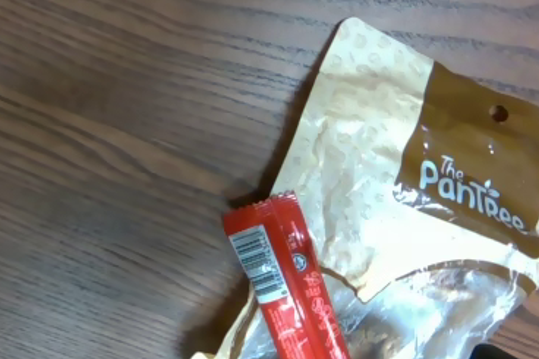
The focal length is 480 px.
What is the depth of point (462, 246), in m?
0.195
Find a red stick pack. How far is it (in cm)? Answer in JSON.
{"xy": [267, 230], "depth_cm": 20.2}
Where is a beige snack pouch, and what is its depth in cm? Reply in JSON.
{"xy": [462, 195], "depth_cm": 19.2}
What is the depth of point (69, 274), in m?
0.228
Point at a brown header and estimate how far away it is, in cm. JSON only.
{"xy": [482, 156], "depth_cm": 19.3}
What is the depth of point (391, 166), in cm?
19.0
